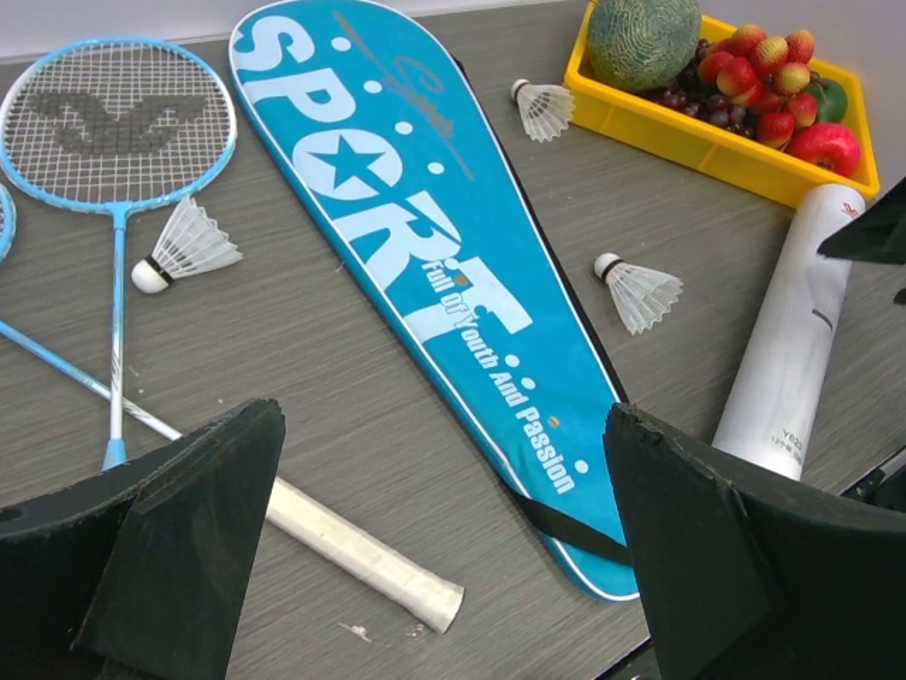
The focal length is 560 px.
<question>If the white racket handle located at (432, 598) is towed to the right on screen, is it being pulled toward the shuttlecock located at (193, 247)?</question>
<answer>no</answer>
<question>Scanning the picture right to left like Arabic text, which would you reach first, the white racket handle or the shuttlecock?</question>
<answer>the white racket handle</answer>
<question>If you stood in front of the camera looking at it, would the white tube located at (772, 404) be on your right?</question>
<answer>no</answer>
<question>In standard image coordinates, where y grows downward, which of the white racket handle or the white tube has the smaller y value?</question>
<answer>the white tube</answer>
<question>To bring the white tube within the gripper's grasp, should the gripper travel toward the camera image's right side?</question>
<answer>yes</answer>
